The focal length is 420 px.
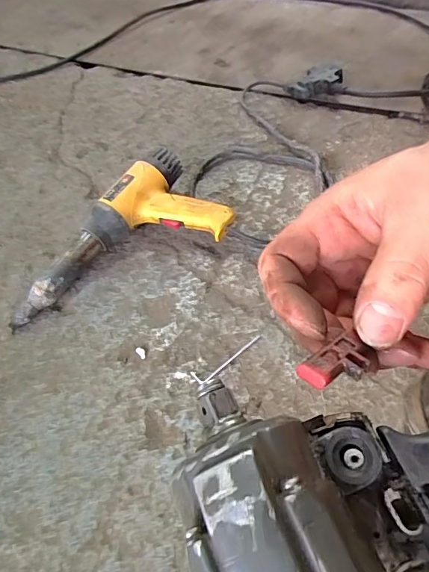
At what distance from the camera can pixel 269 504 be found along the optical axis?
0.125m

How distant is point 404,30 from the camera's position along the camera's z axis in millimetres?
844

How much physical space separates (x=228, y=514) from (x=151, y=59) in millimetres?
942

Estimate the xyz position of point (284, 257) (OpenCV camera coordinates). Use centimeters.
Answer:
(3.3, -1.3, 20.0)

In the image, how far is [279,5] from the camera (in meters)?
0.971

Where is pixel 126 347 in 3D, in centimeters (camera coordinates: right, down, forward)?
(-9.9, 6.9, 47.2)

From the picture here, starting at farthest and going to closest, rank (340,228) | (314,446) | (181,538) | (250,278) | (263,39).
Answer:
(263,39) → (250,278) → (181,538) → (340,228) → (314,446)

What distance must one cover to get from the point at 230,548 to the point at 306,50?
35.97 inches

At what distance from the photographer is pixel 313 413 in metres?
0.422

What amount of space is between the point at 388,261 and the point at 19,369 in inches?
16.44

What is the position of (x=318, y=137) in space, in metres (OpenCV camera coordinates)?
(0.173, -0.247, 0.695)

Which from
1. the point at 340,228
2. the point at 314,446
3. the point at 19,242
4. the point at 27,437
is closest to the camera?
the point at 314,446

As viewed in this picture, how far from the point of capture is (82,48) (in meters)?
0.945

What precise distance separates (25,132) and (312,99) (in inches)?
20.19

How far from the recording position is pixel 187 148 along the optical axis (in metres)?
0.691

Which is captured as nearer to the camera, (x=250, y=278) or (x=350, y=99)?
(x=250, y=278)

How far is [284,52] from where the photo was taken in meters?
0.847

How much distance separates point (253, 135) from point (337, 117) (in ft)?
0.496

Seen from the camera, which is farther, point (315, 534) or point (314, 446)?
point (314, 446)

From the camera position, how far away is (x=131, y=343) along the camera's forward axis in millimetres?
475

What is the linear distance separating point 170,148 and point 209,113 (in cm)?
11.3

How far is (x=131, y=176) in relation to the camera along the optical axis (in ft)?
1.798

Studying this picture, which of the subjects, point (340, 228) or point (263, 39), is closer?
point (340, 228)
